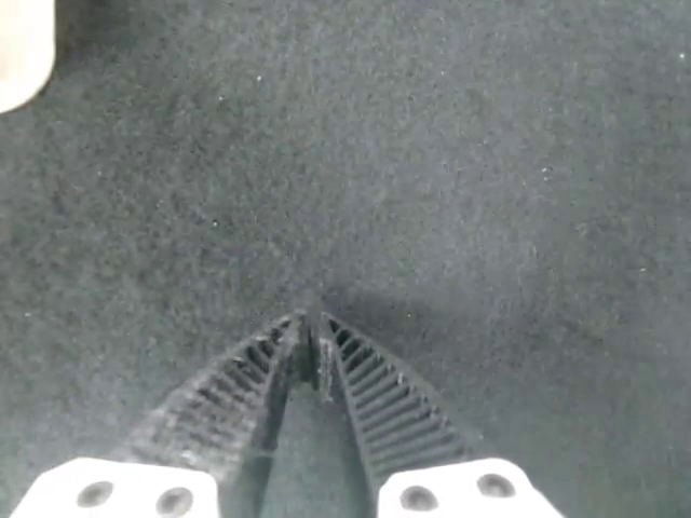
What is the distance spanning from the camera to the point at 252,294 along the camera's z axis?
153 millimetres

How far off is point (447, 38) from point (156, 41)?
0.10 m

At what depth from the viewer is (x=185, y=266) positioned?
0.503 feet

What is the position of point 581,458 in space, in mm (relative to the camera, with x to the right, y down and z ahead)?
(75, 64, 152)

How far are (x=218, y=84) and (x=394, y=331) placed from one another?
9.7 cm

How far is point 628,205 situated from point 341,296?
96 mm

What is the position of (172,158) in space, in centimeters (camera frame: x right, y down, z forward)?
(-5.3, -3.0, 15.6)

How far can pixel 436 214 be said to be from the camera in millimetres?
157

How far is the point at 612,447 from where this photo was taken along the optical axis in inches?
5.99

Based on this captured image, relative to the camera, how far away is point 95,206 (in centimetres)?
15.4

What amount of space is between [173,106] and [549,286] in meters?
0.13

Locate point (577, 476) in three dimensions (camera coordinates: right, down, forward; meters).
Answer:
(0.073, 0.069, 0.151)

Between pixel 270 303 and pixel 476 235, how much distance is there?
69 mm

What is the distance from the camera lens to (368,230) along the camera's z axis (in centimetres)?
15.6

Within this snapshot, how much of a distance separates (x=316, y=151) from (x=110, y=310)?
81mm

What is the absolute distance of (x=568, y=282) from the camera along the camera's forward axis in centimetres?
15.6

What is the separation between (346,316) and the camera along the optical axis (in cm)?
15.3

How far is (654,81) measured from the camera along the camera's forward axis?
0.541 feet
